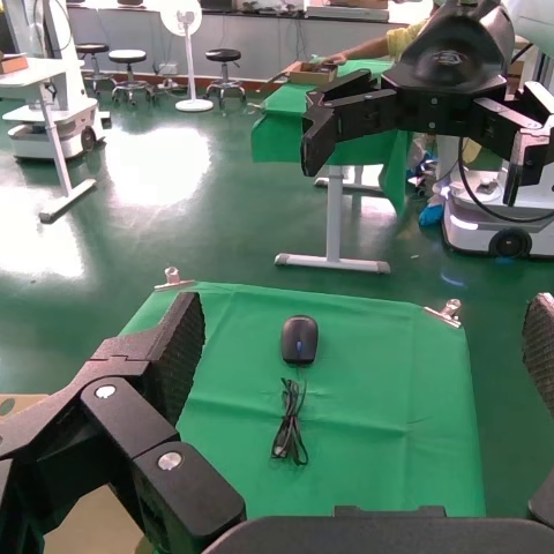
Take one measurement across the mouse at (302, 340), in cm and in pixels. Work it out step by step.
True span ≈ 6.3 cm
Edges: (281, 340), (317, 340)
Span in pixels = 317 - 281 = 36 px
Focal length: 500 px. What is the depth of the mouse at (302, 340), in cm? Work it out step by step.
Distance = focal length · true span / span in pixels = 500 · 6.3 / 36 = 87.5 cm
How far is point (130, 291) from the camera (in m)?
2.031
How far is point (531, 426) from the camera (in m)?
1.549
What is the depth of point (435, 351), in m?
0.886
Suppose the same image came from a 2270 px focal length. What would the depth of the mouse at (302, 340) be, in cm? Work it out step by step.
Distance = focal length · true span / span in pixels = 2270 · 6.3 / 36 = 397.2 cm
